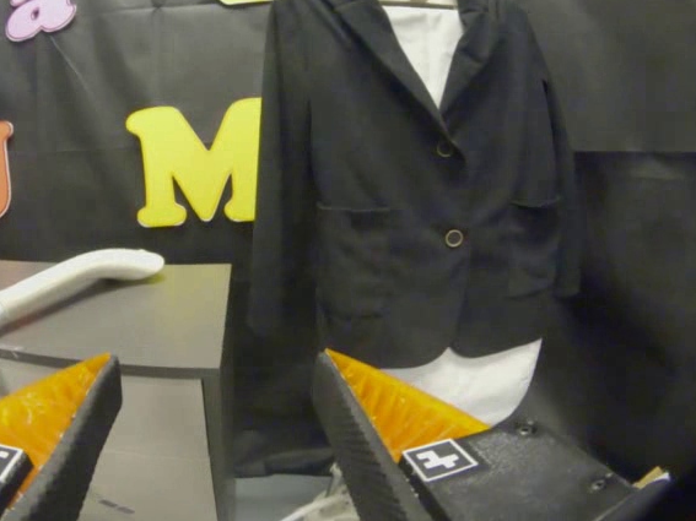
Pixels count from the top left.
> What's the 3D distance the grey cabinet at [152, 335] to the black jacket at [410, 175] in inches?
~14.5 in
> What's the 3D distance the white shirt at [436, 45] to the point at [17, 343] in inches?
~25.9 in
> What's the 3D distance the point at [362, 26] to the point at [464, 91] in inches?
~6.5 in
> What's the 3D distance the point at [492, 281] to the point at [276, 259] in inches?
~11.9 in
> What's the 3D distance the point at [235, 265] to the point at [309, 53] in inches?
~23.8 in
